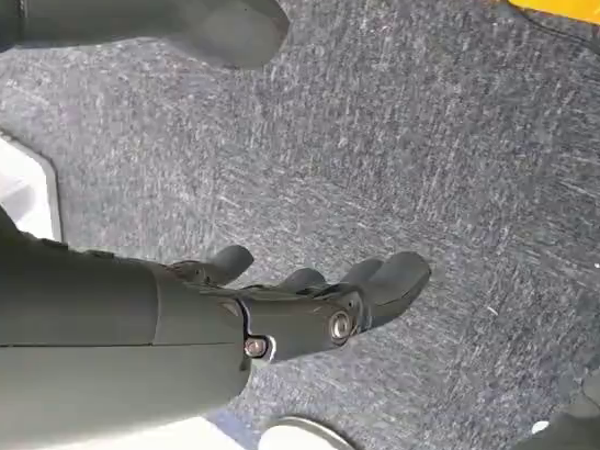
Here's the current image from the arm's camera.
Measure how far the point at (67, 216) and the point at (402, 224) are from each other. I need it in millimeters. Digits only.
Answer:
955
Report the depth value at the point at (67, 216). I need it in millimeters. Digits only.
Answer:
1279
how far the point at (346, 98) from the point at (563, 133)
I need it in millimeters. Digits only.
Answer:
292
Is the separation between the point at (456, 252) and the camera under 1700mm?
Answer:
Yes
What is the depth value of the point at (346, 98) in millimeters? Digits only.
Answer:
700
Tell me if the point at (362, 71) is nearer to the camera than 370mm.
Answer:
No
